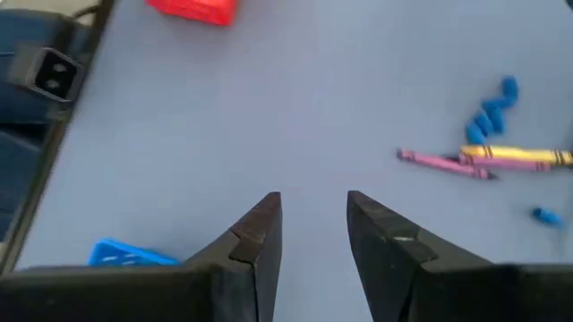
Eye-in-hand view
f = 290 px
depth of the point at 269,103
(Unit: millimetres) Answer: 300 millimetres
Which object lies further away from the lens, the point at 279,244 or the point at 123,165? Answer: The point at 123,165
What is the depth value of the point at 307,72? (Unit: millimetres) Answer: 302 millimetres
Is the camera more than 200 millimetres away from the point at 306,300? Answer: Yes
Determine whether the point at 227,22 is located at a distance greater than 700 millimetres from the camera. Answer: No
